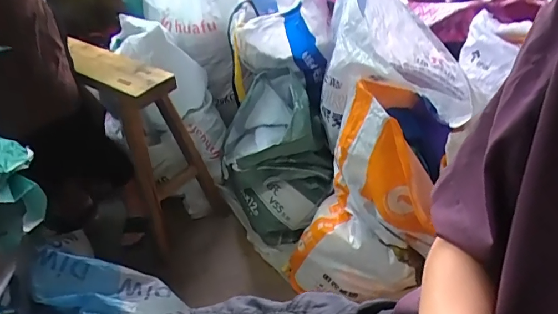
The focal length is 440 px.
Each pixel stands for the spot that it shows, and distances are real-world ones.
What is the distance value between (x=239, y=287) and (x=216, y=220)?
0.25 m

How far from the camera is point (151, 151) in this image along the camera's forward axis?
4.581 feet

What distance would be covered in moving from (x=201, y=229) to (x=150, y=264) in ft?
0.70

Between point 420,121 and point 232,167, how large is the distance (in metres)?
0.57

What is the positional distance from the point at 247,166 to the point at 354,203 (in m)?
0.36

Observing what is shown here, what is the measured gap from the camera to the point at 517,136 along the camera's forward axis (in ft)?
0.97

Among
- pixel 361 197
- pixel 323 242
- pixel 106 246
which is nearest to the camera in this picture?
pixel 361 197

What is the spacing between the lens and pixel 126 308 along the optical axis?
107.4 centimetres

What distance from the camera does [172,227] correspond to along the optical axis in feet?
4.98

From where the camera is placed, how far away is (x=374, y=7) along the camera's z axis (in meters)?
1.12

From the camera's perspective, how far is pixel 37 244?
1.18 meters

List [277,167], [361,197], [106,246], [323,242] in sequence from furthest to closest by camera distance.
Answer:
[106,246] > [277,167] > [323,242] > [361,197]

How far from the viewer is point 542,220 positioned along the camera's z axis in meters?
0.30

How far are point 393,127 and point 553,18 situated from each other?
2.129 ft

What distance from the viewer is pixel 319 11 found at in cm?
132.7

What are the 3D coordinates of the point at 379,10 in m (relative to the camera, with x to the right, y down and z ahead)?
(0.260, -0.379, 1.126)

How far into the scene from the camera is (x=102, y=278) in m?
1.19

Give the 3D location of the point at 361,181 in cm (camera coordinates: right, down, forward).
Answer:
(20.1, 6.0, 106.0)

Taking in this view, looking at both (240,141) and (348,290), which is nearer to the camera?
(348,290)

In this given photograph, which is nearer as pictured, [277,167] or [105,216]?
[277,167]

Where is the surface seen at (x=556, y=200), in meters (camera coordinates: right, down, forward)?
(0.182, 0.029, 0.286)

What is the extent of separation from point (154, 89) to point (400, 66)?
699mm

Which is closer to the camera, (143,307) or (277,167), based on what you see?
(143,307)
